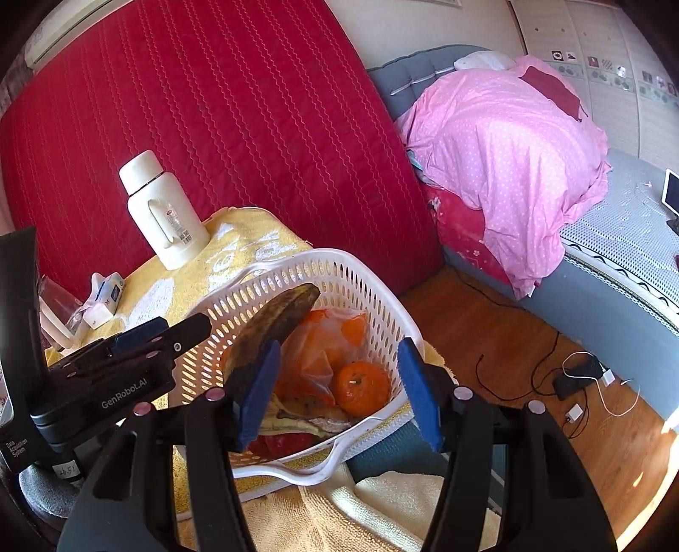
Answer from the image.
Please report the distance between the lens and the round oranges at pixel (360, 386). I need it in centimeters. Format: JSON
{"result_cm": 15.8}

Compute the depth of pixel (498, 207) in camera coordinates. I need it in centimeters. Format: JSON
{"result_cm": 75.2}

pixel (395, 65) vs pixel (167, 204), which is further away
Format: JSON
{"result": "pixel (395, 65)"}

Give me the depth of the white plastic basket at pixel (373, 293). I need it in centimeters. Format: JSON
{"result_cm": 18.5}

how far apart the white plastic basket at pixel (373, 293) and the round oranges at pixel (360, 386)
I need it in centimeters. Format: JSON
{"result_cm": 6.6}

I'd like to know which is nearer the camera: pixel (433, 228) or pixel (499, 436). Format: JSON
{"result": "pixel (499, 436)"}

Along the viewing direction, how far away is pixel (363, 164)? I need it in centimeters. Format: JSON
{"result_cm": 95.9}

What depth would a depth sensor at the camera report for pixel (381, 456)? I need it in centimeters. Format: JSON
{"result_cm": 14.9}

